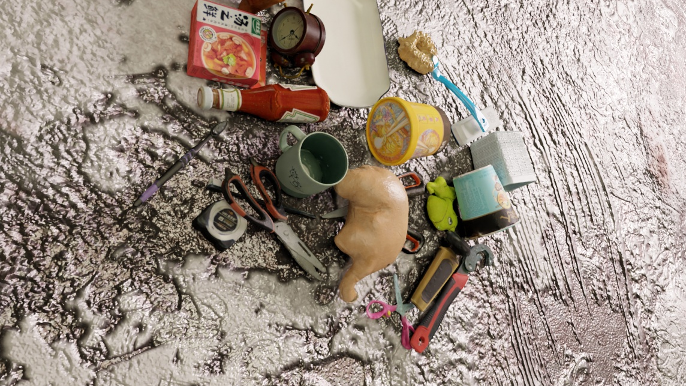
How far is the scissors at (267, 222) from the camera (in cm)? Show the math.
Edge pixels: (255, 163), (319, 280)
Physical size across the line of sight ≈ 20.4 cm
Apparent size = √((319 - 255)² + (280 - 163)²) = 133 px
Focal length ≈ 550 px
Distance from the camera = focal length × physical size / apparent size = 550 × 20.4 / 133 = 84.4 cm
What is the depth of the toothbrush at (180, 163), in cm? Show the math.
Edge pixels: (134, 206), (227, 121)
Physical size across the line of sight ≈ 18.3 cm
Apparent size = √((227 - 134)² + (206 - 121)²) = 126 px
Distance from the camera = focal length × physical size / apparent size = 550 × 18.3 / 126 = 79.9 cm
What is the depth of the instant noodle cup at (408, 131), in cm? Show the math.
Edge pixels: (365, 130), (451, 130)
Physical size across the line of sight ≈ 15.3 cm
Apparent size = 451 - 365 = 86 px
Distance from the camera = focal length × physical size / apparent size = 550 × 15.3 / 86 = 97.8 cm
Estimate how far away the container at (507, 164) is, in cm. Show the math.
Edge pixels: (490, 132), (511, 190)
Physical size across the line of sight ≈ 12.4 cm
Apparent size = √((511 - 490)² + (190 - 132)²) = 62 px
Distance from the camera = focal length × physical size / apparent size = 550 × 12.4 / 62 = 110.0 cm
